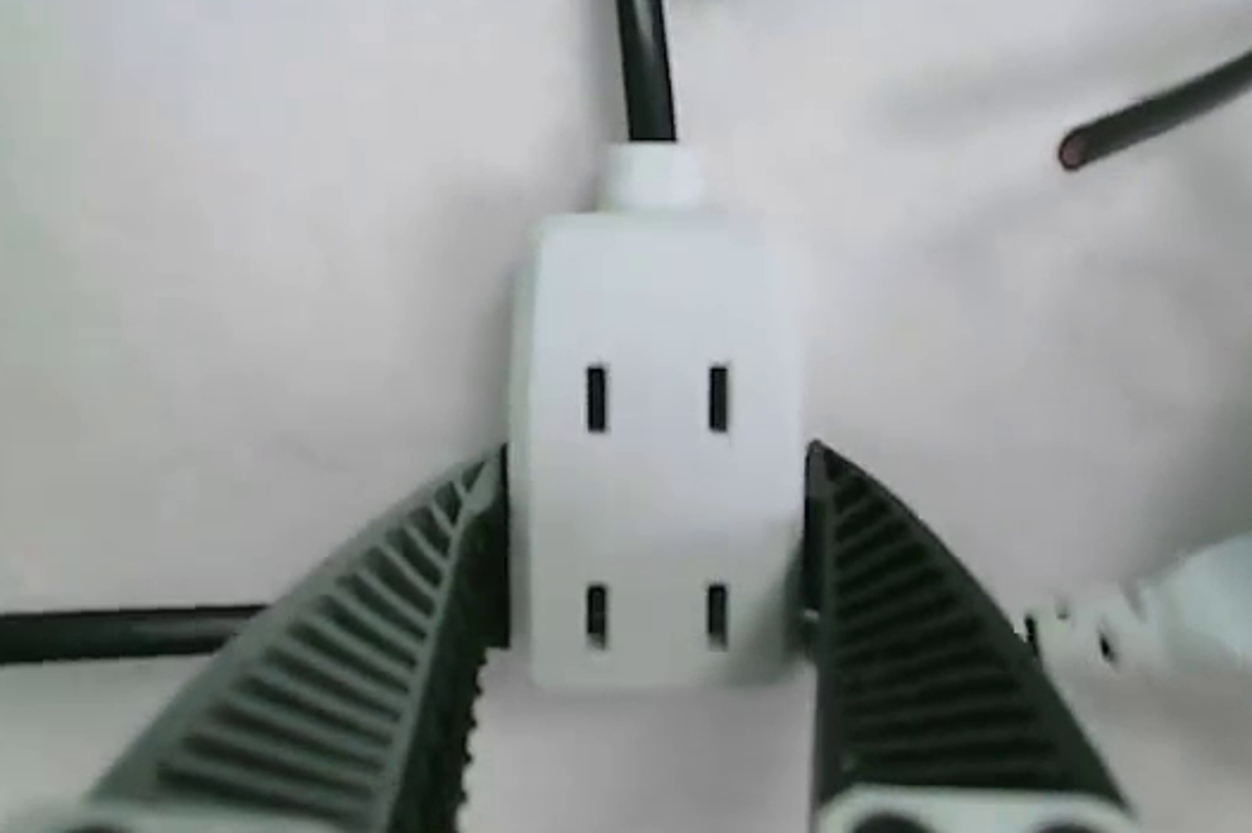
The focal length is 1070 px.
Along the viewing direction, how far away is the white plug at <658, 374>? Use m. A rough figure will do.
0.10 m
I'm wondering whether the white plug at <658, 374> is less wide than 0.04 m.
Yep
What would a ruler say the white plug at <658, 374> is, lengthwise? Use m. A rough figure will do.
0.06 m
